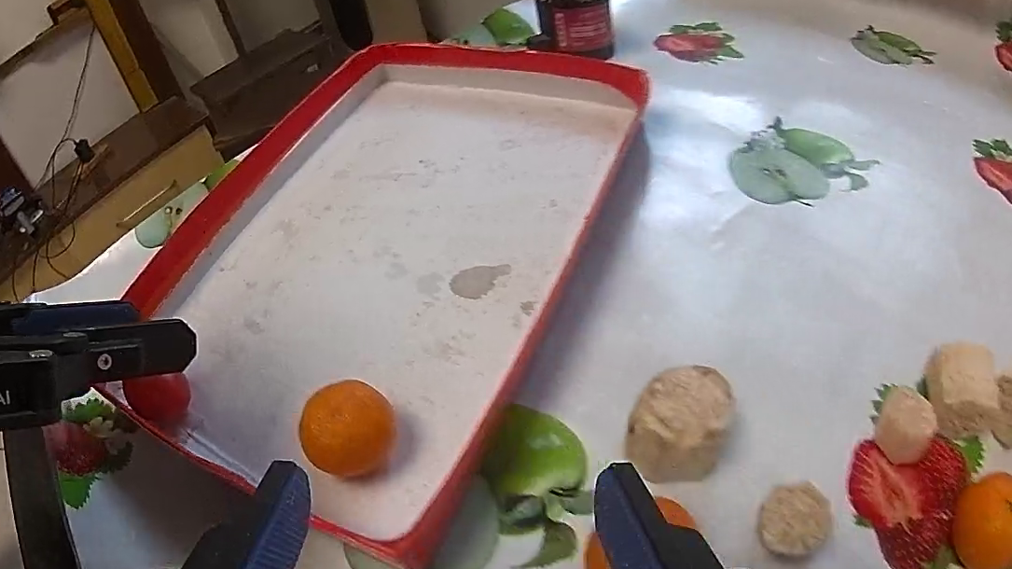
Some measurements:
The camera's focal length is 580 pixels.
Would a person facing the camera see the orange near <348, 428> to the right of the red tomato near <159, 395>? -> No.
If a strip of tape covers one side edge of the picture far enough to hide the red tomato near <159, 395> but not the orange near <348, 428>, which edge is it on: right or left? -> Left.
